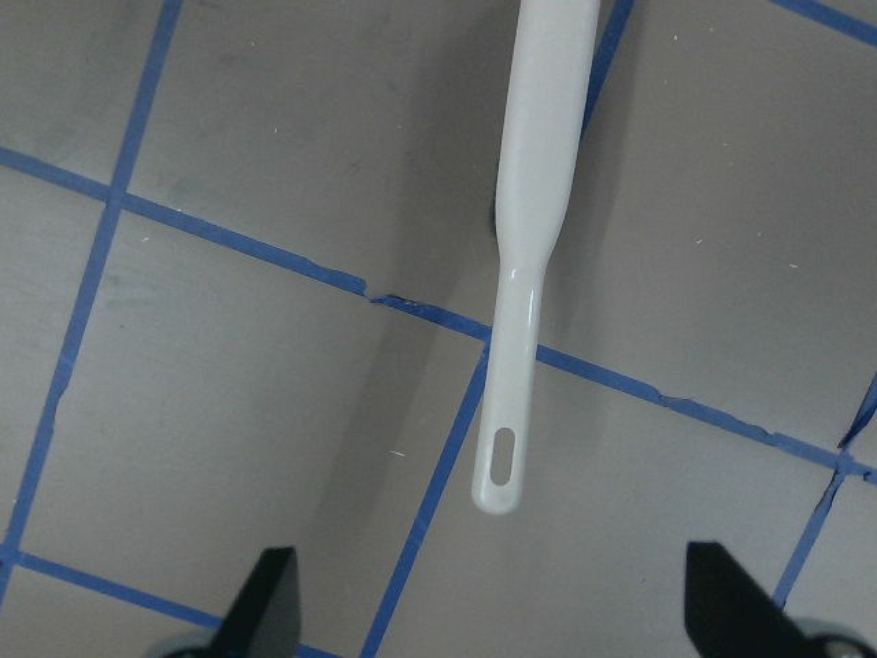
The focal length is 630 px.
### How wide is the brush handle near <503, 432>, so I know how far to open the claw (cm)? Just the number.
2.3

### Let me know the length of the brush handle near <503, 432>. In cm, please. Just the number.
12.1

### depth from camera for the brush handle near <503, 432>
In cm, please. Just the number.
31.1

